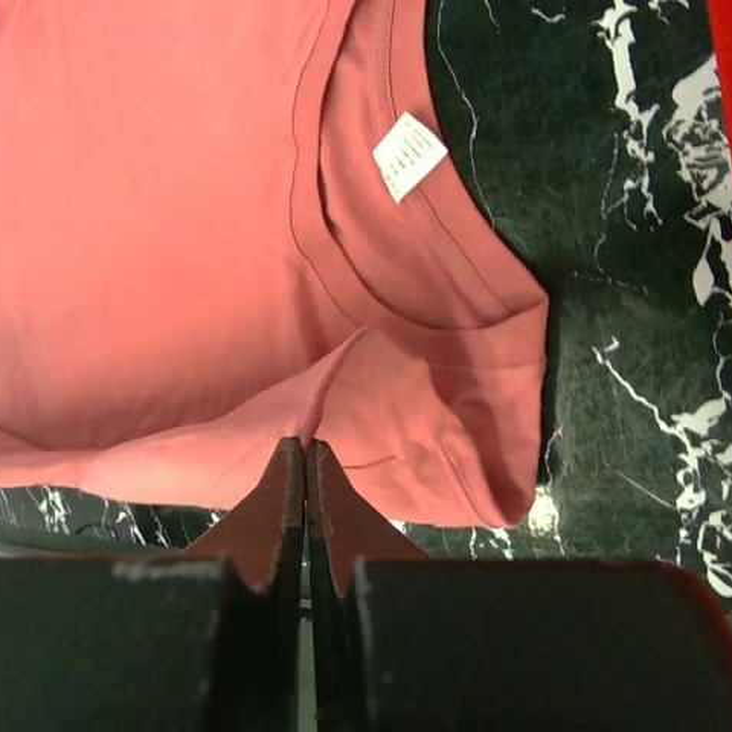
Is the width of the white neck label over 13 millimeters? Answer yes or no. -> yes
Which way must the white neck label move to reach the shirt at pixel (125, 229), left or right? -> left
Tell me whether the white neck label has to head closer to the camera or farther from the camera to reach the shirt at pixel (125, 229). -> farther
